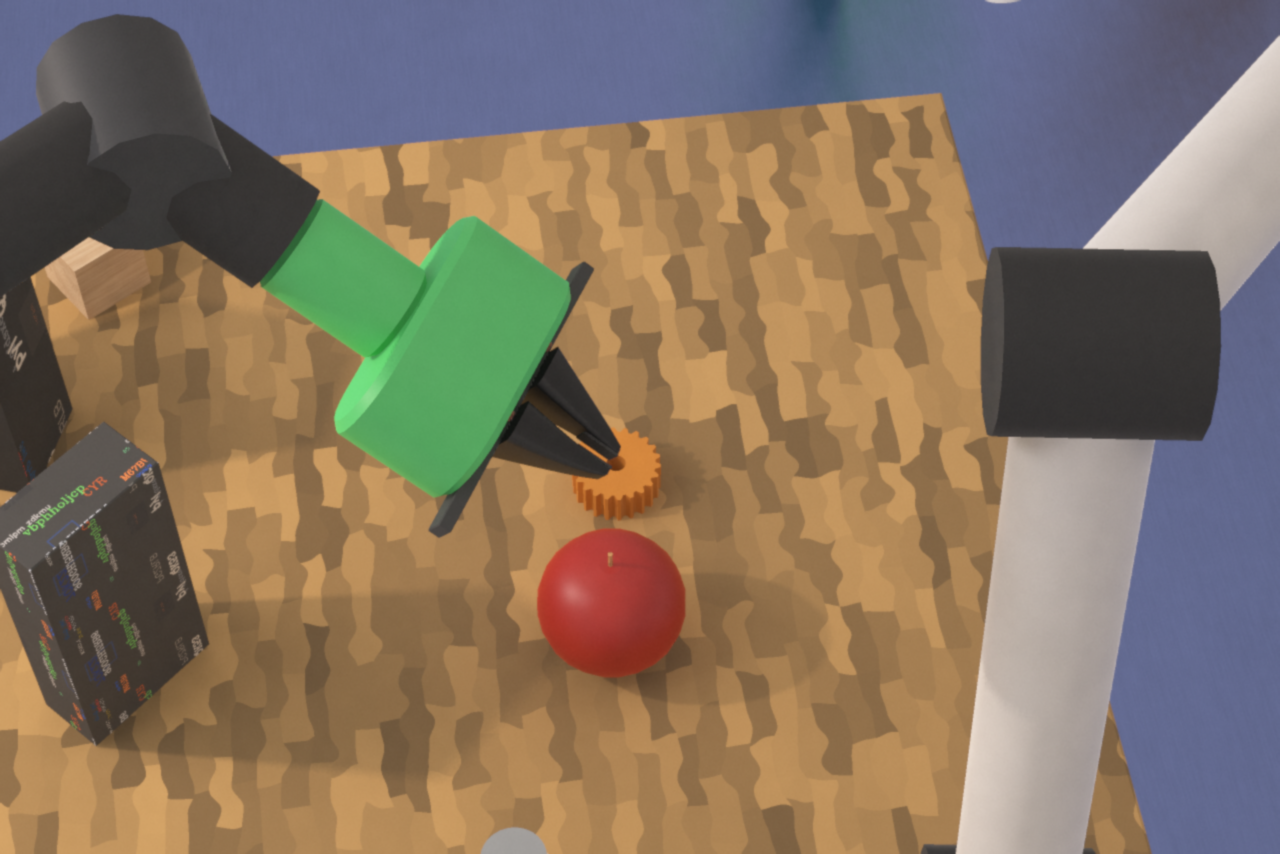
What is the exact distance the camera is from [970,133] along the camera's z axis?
266.6cm

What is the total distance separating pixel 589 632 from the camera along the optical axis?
129.6 centimetres

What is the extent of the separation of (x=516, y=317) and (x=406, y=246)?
1.966 ft

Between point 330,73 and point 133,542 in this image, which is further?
point 330,73

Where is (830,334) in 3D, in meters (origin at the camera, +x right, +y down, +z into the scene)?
(0.117, -0.057, 1.493)

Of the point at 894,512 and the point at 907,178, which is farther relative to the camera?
the point at 907,178

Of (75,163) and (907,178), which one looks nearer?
(75,163)

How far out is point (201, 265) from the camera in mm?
1529

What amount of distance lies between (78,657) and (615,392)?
37.2cm

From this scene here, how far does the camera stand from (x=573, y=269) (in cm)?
100.0

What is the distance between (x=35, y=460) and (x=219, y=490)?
0.352ft

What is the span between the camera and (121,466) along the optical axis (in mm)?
1221

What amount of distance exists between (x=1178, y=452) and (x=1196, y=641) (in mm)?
219

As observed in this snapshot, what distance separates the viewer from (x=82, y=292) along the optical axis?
1483 mm

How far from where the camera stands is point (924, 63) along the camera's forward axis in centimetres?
273.0

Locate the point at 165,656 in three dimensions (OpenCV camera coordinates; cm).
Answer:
(-25.9, 12.5, 133.0)

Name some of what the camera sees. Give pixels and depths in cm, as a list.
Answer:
- gear (623, 480): 140.2 cm

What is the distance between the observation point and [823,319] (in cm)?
150.0
